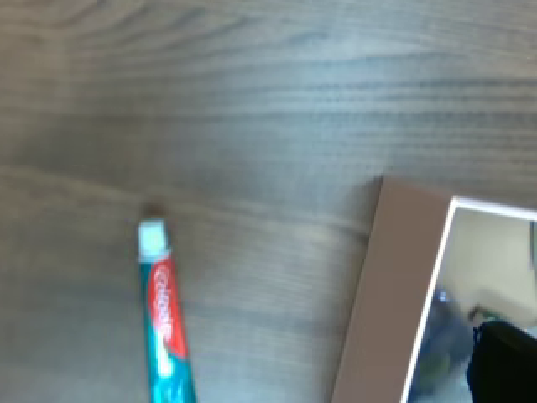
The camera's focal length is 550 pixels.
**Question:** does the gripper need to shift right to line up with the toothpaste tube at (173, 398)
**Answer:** No

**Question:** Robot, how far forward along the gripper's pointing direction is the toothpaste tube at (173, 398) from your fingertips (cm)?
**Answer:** 18.0 centimetres

